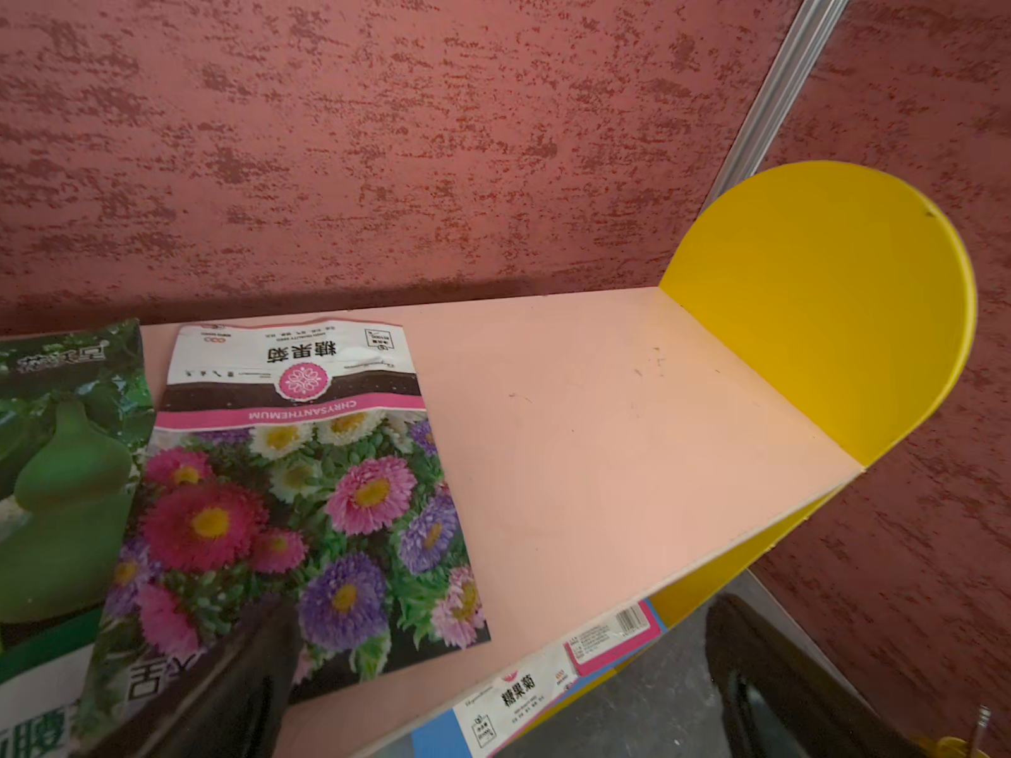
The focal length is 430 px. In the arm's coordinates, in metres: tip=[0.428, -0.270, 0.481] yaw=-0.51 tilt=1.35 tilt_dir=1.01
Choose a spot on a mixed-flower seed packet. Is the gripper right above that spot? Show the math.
Mixed-flower seed packet: pixel (296, 501)
Going straight down, the gripper lands at: (457, 705)
Offset right in the image ≈ -0.068 m
Offset up in the image ≈ 0.057 m
Image right, in the arm's axes = (cos(yaw), sin(yaw)) = (cos(-0.51), sin(-0.51)) = (0.873, -0.488)
Image up, in the arm's axes = (-sin(yaw), cos(yaw)) = (0.488, 0.873)
Move = offset right × image right + offset up × image up = -0.068 × (0.873, -0.488) + 0.057 × (0.488, 0.873) = (-0.032, 0.083) m
New position = tip + move = (0.428, -0.270) + (-0.032, 0.083) = (0.396, -0.187) m
Distance to move = √((-0.032)² + 0.083²) = 0.089 m
Lined up (within 0.02 m)? 0.089 ≥ 0.02, so no
